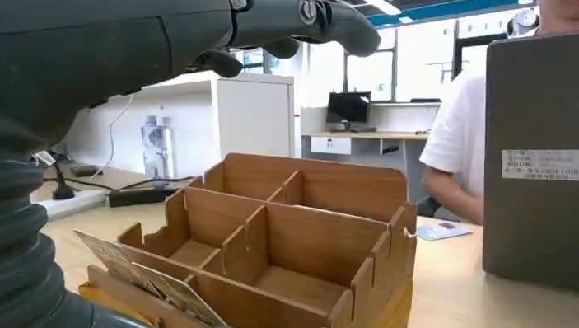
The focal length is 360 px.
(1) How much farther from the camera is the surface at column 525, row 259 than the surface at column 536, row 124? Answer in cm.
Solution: 5.1 cm
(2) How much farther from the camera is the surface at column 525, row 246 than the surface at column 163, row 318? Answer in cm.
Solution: 12.0 cm
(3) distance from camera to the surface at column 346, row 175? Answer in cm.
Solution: 28.0 cm
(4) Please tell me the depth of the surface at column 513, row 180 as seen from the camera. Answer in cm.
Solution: 30.3 cm
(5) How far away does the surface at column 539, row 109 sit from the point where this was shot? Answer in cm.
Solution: 27.1 cm
